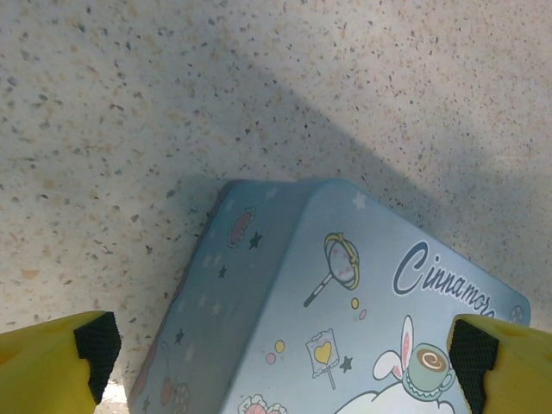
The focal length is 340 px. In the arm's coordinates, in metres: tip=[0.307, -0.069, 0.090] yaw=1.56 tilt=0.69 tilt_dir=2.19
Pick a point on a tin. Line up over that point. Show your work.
Tin: at (346, 310)
Spot straight below the gripper: (269, 322)
Error right in the image ≈ 0.029 m
Error up in the image ≈ -0.003 m
Image right, in the arm's axes = (cos(yaw), sin(yaw)) = (cos(1.56), sin(1.56)) = (0.011, 1.000)
Image up, in the arm's axes = (-sin(yaw), cos(yaw)) = (-1.000, 0.011)
Move = error right · image right + error up · image up = 0.029 · (0.011, 1.000) + (-0.003) · (-1.000, 0.011) = (0.003, 0.029) m
Goal = tip + move = (0.307, -0.069) + (0.003, 0.029) = (0.310, -0.040) m
Distance to move = √(0.003² + 0.029²) = 0.029 m
Lined up before moving (within 0.02 m)? 0.029 ≥ 0.02, so no
